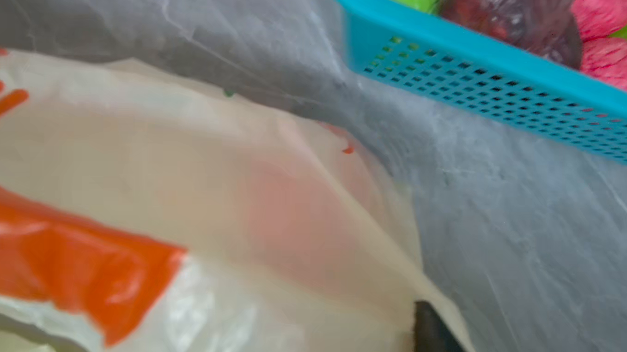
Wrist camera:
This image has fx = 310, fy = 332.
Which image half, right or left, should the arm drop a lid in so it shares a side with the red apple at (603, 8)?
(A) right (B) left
(A)
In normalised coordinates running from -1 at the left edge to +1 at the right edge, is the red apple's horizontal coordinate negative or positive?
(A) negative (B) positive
(B)
